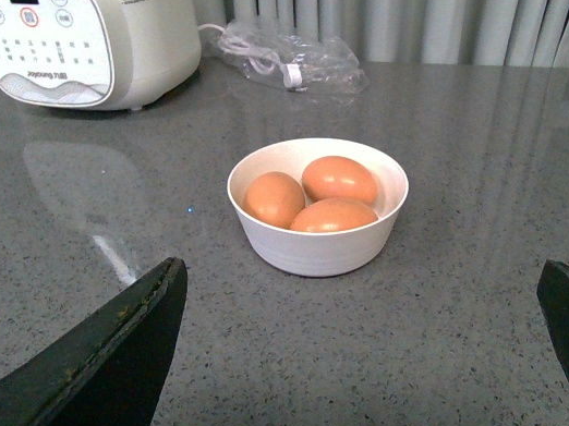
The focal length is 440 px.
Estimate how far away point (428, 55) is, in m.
0.695
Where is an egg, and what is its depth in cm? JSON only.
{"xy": [333, 175], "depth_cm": 30.7}
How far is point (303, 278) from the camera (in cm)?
27.4
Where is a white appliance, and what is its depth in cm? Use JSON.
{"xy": [83, 20], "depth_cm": 41.4}
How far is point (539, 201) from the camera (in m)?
0.350
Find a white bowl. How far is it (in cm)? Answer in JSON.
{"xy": [295, 252], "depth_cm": 25.4}
